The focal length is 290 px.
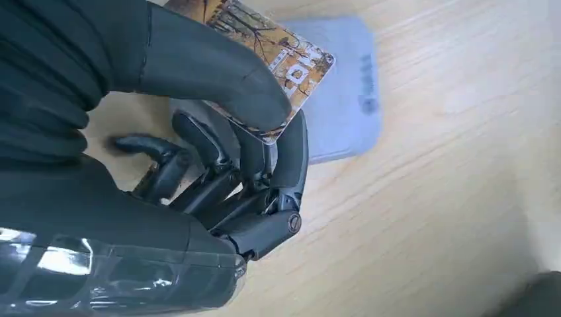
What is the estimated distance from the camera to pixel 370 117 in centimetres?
22.0

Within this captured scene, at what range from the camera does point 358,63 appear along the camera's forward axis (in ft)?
0.681

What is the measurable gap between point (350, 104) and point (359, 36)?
0.157 feet

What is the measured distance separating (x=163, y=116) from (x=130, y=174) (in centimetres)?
4.3

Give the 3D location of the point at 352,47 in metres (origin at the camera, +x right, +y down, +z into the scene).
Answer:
(0.051, -0.081, 0.203)

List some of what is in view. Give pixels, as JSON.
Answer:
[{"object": "card", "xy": [292, 63]}]

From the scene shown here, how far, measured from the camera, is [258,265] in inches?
8.44

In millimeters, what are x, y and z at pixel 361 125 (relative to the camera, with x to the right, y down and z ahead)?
(61, -27, 218)

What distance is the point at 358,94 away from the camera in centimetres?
21.3

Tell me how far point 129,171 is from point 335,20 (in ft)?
0.557

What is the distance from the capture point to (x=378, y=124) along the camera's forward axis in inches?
8.78

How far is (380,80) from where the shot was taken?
0.217 m

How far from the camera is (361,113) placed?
0.217 metres

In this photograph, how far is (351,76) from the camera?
0.682 feet

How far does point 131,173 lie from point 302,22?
5.81 inches
